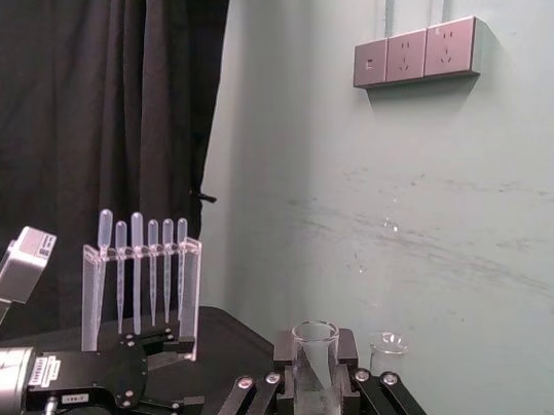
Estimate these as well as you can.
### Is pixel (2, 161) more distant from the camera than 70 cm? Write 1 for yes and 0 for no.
1

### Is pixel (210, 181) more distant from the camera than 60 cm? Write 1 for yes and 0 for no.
1

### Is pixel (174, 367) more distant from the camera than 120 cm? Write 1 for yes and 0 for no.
0

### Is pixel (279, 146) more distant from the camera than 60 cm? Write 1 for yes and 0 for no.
1

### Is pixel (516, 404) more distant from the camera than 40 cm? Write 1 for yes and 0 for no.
1

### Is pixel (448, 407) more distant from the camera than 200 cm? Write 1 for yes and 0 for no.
0

